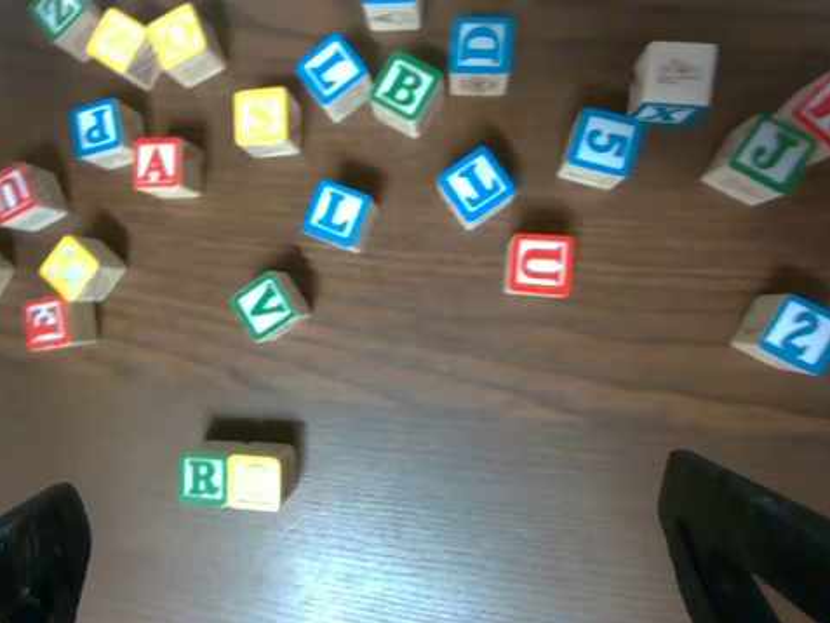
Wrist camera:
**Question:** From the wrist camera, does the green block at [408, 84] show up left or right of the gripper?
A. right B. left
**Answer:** A

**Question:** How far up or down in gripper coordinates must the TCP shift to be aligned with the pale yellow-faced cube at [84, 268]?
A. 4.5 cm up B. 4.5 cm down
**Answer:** B

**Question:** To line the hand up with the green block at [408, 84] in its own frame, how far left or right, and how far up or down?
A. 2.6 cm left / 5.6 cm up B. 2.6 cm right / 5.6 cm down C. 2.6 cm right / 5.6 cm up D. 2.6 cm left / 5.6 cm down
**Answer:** C

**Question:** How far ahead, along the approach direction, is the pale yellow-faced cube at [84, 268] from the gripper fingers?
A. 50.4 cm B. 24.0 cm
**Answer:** B

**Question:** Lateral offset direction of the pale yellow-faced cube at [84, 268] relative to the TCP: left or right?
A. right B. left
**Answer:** B

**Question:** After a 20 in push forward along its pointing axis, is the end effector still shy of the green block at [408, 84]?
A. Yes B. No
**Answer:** B

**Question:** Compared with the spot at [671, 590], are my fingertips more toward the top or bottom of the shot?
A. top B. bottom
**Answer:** A

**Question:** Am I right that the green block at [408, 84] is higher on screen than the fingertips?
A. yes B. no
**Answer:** A

